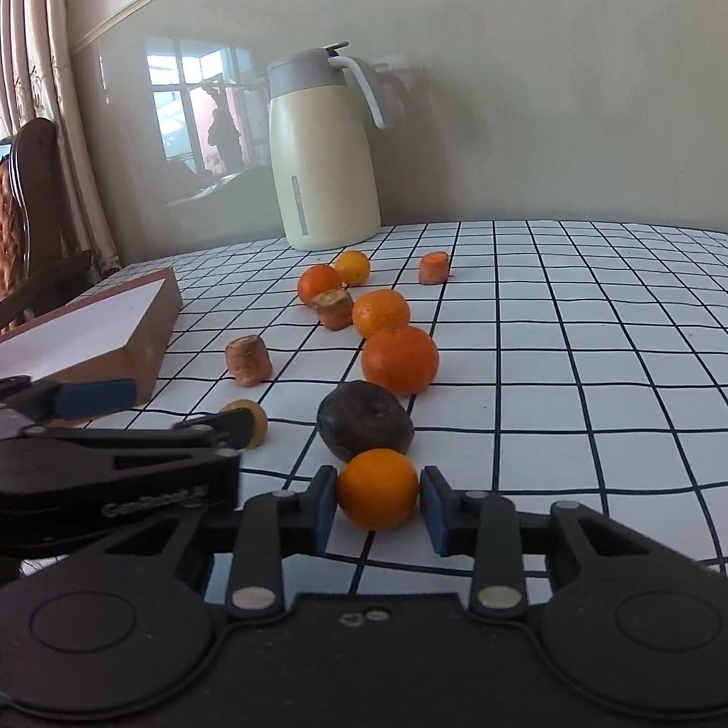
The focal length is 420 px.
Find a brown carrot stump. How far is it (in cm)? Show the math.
Position in the image: (249, 365)
Edges: (239, 338), (256, 383)
Size in pixels = sqrt((256 - 239)^2 + (383 - 338)^2) = 48 px
Physical size: about 3.2 cm
Distance from the camera = focal length * physical size / size in pixels = 420 * 3.2 / 48 = 28.0 cm
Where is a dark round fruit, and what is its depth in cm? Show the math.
Position in the image: (358, 418)
Edges: (316, 426), (407, 413)
Size in pixels = sqrt((407 - 316)^2 + (426 - 413)^2) = 92 px
Physical size: about 4.2 cm
Distance from the camera = focal length * physical size / size in pixels = 420 * 4.2 / 92 = 19.2 cm
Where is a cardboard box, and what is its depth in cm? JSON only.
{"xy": [115, 332], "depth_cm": 39.8}
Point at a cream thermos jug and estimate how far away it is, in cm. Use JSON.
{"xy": [321, 158], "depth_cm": 45.7}
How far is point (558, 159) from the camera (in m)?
0.500
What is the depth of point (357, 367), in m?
0.270
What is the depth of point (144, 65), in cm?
52.2
